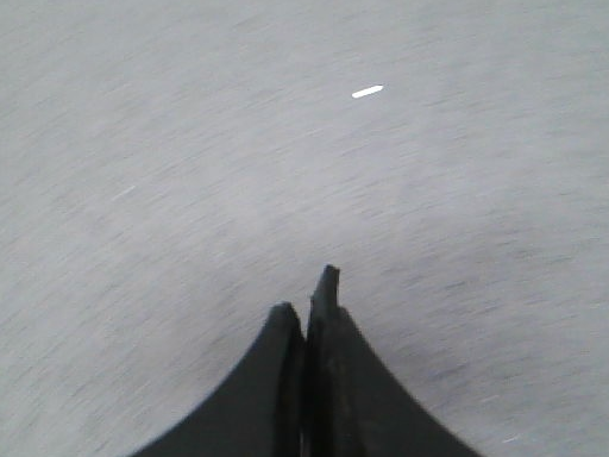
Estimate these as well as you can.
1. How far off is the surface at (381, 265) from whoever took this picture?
Roughly 37.4 cm.
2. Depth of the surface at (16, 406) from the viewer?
The surface at (16, 406) sits about 36.2 cm away.
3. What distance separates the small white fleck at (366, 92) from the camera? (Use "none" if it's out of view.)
I'd estimate 41.4 cm.
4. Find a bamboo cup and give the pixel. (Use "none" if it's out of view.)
none
